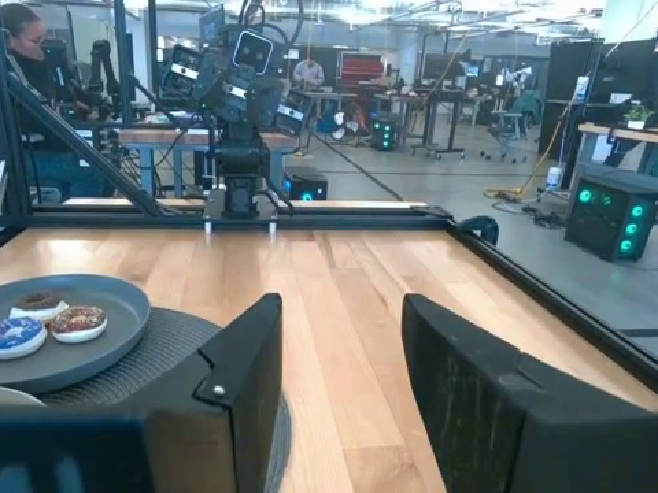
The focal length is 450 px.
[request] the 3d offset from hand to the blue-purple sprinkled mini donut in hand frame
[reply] Should be 0.256 m left, 0.155 m down and 0.238 m forward.
